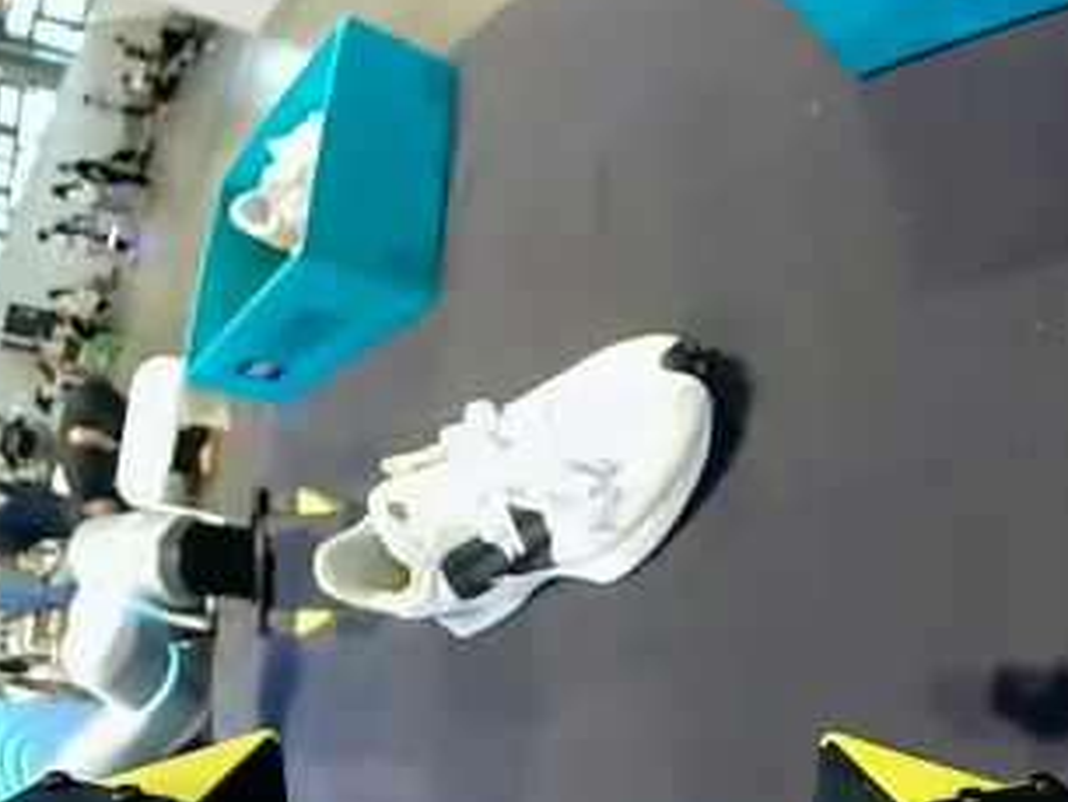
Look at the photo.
If you ran a tape measure from the lens to each object, which of the shoe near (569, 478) or the teal shoebox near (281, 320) would give the larger reading? -> The teal shoebox.
Adding atmospheric haze in post, where far objects fade toward gray, which of the teal shoebox or the shoe would keep more of its original color? -> The shoe.
If the robot must leave behind whichever item appears nearer the top of the photo, which of the teal shoebox or the shoe does it take? -> The shoe.
The arm must reach the teal shoebox, starting from the shoe; which direction across the image is that, right or left? -> Left.
Suppose this picture is shown in an ordinary, unmirrored preview. Does the shoe appear on the left or right side of the teal shoebox? -> Right.
If the image is read out row by row starting from the top, is the teal shoebox reached after the shoe? -> No.
